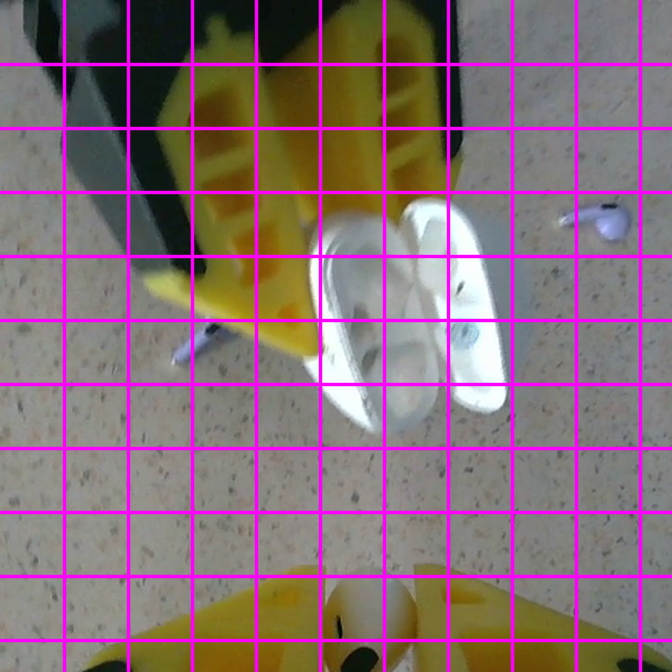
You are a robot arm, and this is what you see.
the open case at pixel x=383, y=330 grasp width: 42 mm.
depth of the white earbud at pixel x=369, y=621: 80 mm.
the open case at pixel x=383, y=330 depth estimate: 123 mm.
